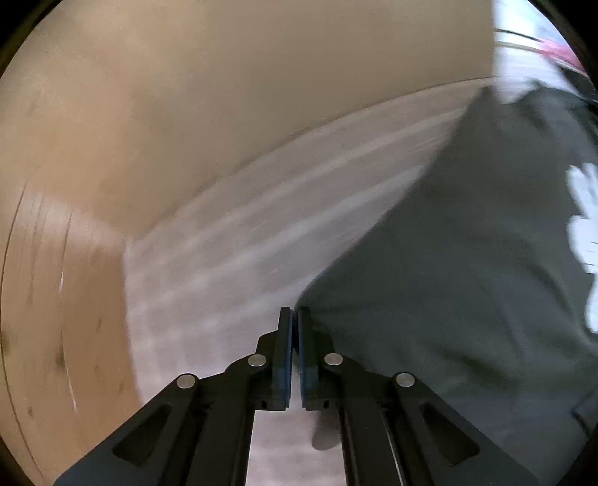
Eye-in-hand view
Camera-to-spot at (x=234, y=153) range? 22.6 cm.
Say how far the spot at (x=387, y=158) is from the spot at (x=389, y=78). 11.1 cm.
If I'm looking through this camera, how far away is the spot at (x=389, y=78)? 17.8 cm.
Along the viewing direction, how far away is the spot at (x=431, y=203)? 14.5 cm.
